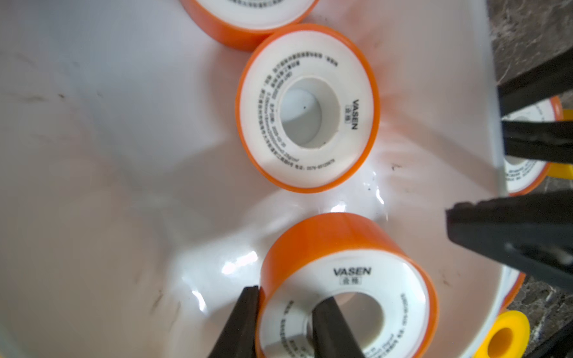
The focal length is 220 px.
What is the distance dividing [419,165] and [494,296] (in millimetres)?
62

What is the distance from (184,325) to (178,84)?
0.12 m

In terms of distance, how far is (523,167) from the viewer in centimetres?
15.2

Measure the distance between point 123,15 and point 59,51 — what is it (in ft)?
0.10

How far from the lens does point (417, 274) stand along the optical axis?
0.265ft

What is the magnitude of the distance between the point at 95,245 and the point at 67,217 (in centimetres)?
1.4

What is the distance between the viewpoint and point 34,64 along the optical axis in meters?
0.09

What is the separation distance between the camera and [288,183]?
0.10 m

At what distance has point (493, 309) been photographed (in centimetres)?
10.1

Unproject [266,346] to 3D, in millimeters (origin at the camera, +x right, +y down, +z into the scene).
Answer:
(-7, 57, 81)

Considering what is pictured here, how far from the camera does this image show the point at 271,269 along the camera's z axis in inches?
3.38

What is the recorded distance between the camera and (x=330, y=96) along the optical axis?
109 millimetres

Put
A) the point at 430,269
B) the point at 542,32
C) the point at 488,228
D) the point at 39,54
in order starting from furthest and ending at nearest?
1. the point at 542,32
2. the point at 430,269
3. the point at 39,54
4. the point at 488,228

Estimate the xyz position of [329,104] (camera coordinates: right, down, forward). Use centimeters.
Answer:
(2.2, -3.7, 11.3)

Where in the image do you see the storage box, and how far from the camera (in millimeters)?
[111, 130], 104 millimeters

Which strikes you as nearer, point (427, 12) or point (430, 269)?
point (427, 12)

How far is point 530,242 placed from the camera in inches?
2.40
